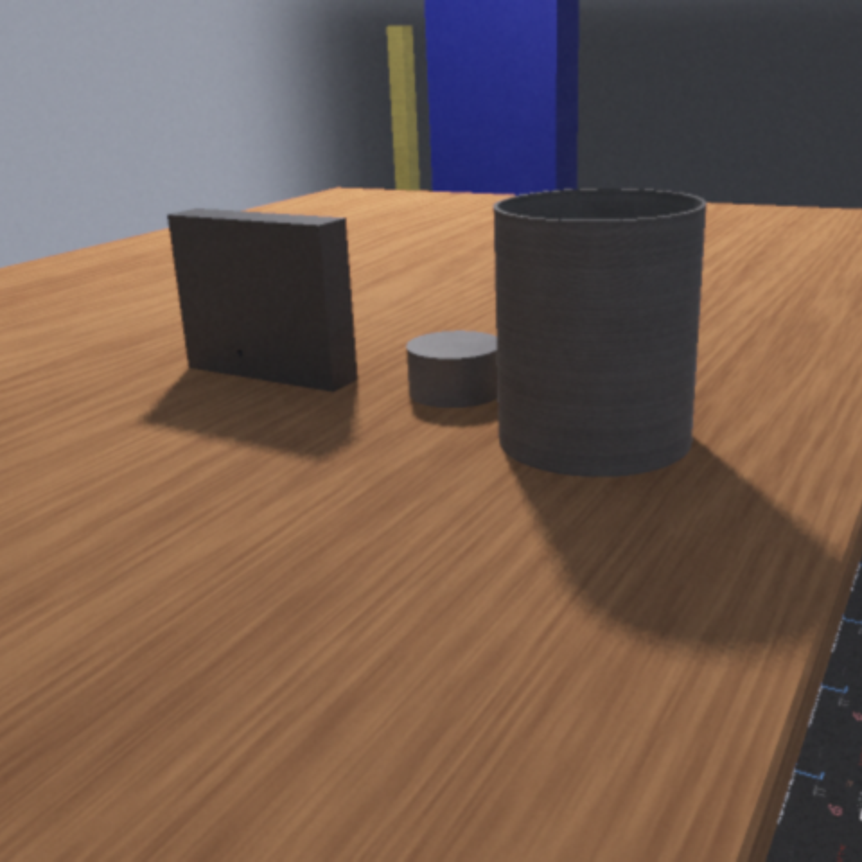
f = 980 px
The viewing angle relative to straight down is 69 deg.
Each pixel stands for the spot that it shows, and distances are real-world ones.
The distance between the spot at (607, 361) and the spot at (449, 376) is 12.1 cm.
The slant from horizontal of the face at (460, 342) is 0 deg.
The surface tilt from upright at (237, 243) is 0 deg.
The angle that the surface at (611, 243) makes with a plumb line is 0 deg.
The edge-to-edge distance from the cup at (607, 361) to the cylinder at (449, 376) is 2.8 cm.
